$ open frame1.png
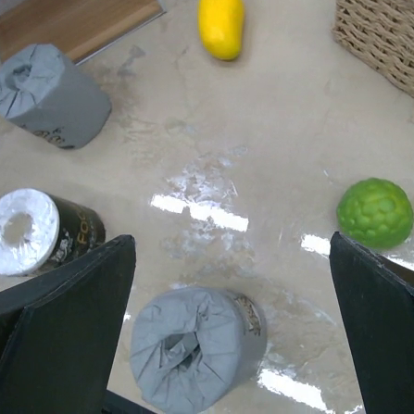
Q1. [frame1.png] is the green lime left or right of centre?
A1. right

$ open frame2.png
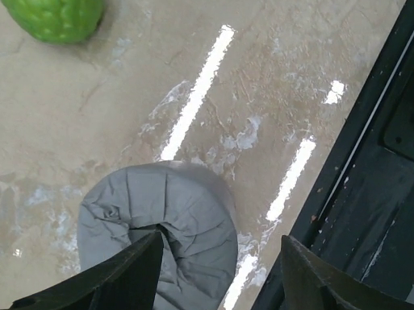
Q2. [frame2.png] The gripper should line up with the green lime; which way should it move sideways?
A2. left

